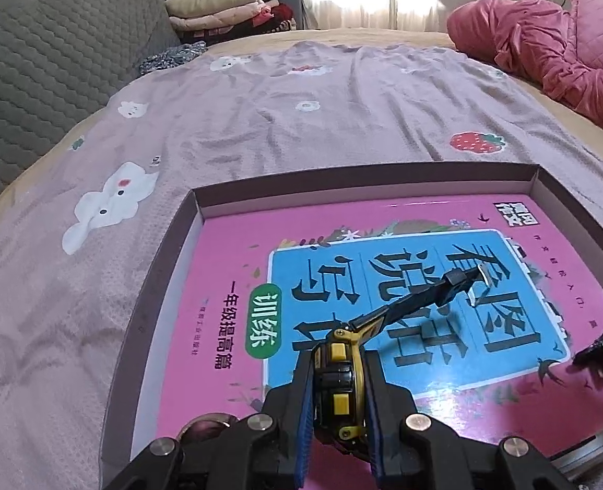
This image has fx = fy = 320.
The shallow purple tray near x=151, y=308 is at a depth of 6.7 inches.
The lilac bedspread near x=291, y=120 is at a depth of 15.5 inches.
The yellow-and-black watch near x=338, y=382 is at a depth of 3.8 inches.
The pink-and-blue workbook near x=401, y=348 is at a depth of 5.9 inches.
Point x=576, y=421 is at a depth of 3.8 inches.
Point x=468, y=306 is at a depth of 6.4 inches.
